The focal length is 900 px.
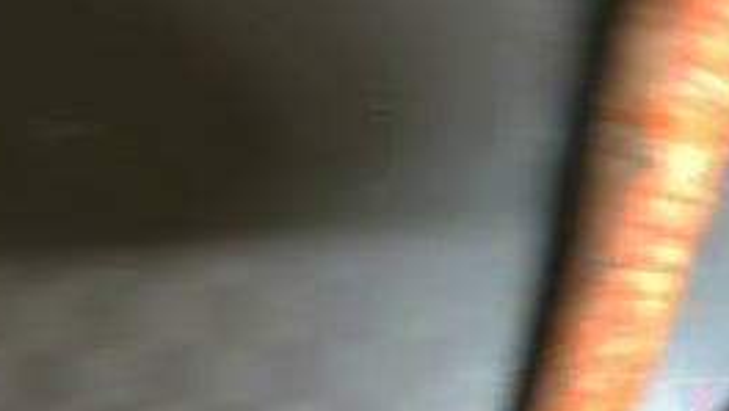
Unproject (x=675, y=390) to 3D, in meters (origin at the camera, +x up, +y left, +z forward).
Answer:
(-0.041, -0.068, 0.188)

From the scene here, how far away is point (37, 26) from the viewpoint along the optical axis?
18.3 centimetres

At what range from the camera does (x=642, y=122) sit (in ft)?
0.52

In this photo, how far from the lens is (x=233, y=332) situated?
0.620ft

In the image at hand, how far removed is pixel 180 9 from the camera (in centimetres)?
18.2

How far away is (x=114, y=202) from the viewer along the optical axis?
18.6cm

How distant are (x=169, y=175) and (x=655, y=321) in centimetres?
10.0

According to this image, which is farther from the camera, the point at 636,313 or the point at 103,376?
the point at 103,376

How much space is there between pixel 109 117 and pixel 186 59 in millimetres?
19

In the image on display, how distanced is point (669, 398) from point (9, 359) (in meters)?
0.14

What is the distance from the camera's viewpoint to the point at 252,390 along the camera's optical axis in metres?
0.19

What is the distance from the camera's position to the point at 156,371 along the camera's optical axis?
190 millimetres

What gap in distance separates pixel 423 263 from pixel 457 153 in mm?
24

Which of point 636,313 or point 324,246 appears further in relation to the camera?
point 324,246

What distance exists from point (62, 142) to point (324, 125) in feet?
0.17

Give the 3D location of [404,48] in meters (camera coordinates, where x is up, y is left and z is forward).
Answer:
(0.032, -0.009, 0.182)

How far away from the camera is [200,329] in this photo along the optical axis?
7.44 inches

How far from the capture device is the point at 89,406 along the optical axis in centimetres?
19.1

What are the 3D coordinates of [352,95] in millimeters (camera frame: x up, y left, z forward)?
(22, 2, 183)

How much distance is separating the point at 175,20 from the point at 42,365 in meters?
0.07
